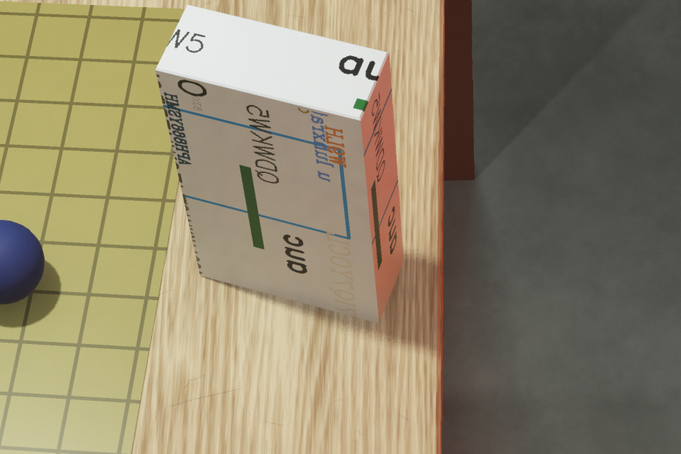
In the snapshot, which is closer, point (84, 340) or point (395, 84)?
point (84, 340)

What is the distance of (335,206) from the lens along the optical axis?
0.945 m

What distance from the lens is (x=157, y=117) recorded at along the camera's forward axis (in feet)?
3.584

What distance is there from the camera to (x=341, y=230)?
37.81 inches

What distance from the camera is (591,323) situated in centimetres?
175.9

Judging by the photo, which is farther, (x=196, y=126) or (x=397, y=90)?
(x=397, y=90)

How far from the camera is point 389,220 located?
38.78 inches

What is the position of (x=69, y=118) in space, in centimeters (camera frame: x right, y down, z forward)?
(-13.7, -5.4, 109.5)

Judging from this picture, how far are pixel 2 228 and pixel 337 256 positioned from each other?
6.31 inches

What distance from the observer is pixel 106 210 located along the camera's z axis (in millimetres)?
1063

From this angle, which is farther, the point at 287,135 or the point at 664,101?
the point at 664,101

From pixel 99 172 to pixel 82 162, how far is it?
1.1 cm

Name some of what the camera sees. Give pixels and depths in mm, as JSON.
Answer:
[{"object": "box", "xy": [285, 160], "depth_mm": 929}]

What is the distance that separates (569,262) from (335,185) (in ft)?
2.896

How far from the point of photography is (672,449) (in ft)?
5.552

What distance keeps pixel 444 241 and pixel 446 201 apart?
0.040 m

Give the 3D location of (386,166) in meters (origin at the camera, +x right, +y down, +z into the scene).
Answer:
(0.020, -0.026, 0.950)

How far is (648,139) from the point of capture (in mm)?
1855
